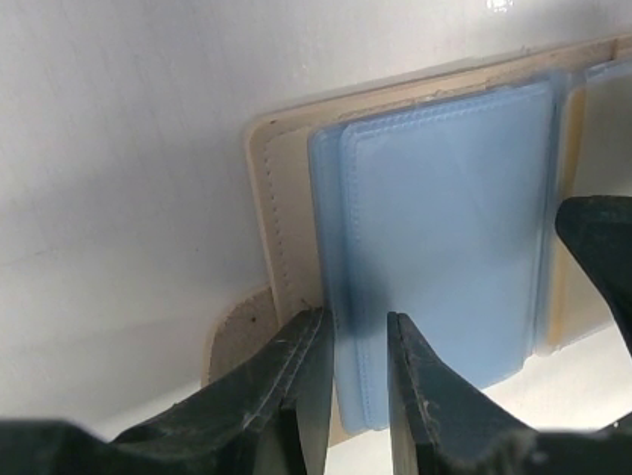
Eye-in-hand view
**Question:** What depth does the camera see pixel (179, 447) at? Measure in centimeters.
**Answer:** about 7 cm

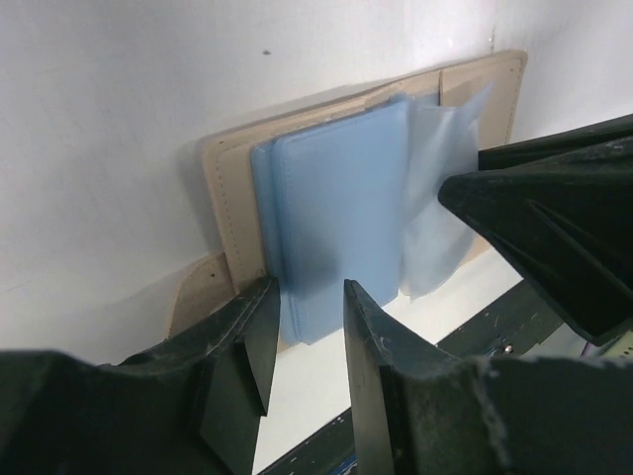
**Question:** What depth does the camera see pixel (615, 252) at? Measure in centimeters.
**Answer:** about 13 cm

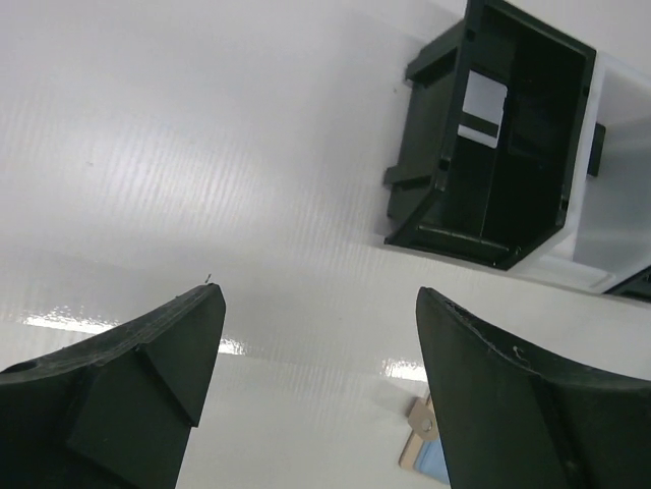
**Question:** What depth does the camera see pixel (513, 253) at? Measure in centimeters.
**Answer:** about 32 cm

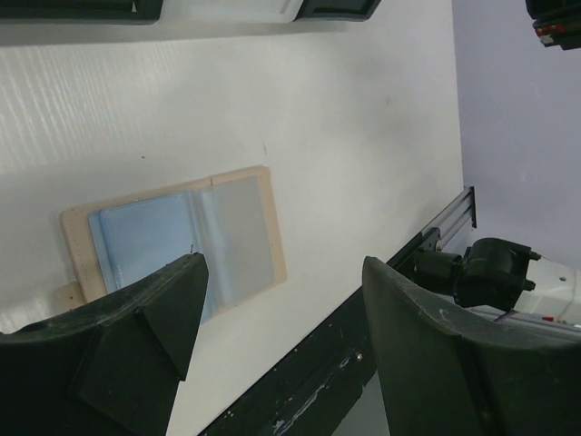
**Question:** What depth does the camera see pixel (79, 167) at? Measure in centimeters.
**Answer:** about 20 cm

